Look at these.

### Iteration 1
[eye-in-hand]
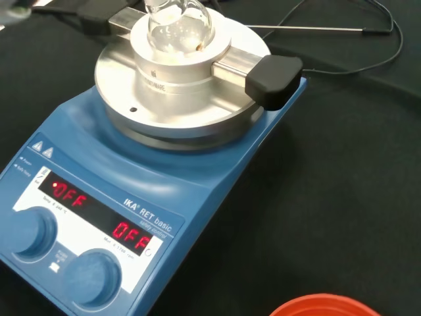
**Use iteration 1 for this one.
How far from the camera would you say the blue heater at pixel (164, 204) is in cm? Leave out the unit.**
28.8

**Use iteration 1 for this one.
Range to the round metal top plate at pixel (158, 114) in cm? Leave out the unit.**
29.4


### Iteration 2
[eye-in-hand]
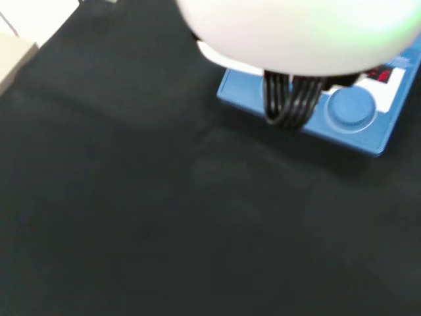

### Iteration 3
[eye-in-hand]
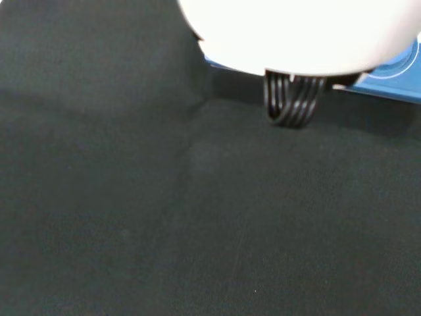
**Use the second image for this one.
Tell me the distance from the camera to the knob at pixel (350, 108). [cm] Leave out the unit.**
34.1

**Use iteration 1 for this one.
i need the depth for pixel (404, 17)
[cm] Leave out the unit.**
50.3

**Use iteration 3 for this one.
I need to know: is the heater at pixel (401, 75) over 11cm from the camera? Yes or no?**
Yes

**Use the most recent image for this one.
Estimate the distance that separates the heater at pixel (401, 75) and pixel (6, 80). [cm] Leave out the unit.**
31.7

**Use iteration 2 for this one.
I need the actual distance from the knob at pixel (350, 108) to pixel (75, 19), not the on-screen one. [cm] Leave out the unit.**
35.1

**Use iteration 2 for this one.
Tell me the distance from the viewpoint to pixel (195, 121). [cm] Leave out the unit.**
40.8

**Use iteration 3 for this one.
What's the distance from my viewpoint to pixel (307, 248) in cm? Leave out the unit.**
25.5

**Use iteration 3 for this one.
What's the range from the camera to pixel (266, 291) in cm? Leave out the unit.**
24.8

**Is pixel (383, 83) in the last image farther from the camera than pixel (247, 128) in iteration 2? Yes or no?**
No

